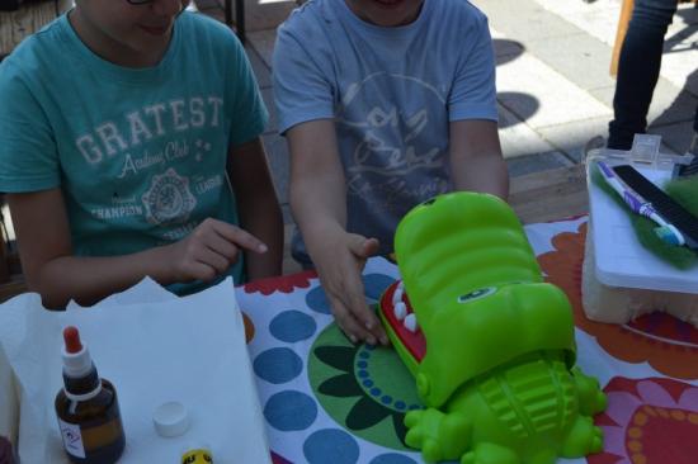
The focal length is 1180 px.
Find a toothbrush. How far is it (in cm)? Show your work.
Location: (641, 207)
Opposite edges: (597, 164), (682, 245)
Size in pixels = sqrt((682 - 597)**2 + (245 - 164)**2) = 117 px
True size ~ 15.5 cm
Depth = focal length * true size / size in pixels = 1180 * 15.5 / 117 = 156.3 cm
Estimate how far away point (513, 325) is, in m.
1.333
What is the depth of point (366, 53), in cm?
184.2
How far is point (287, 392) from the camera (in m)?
1.462
